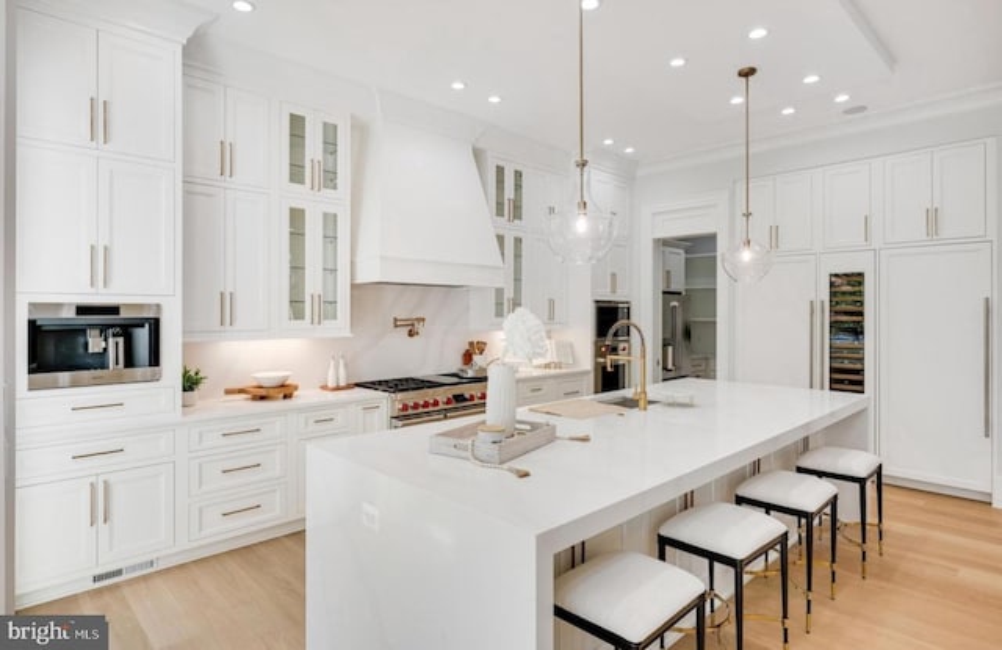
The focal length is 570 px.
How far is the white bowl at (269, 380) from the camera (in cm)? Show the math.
Endpoints: (252, 379), (290, 378)
Actual span ≈ 24.1 cm
Span in the image = sqrt((290 - 252)^2 + (379 - 378)^2) = 38 px
Depth = focal length * actual span / span in the image = 570 * 24.1 / 38 = 361.5 cm
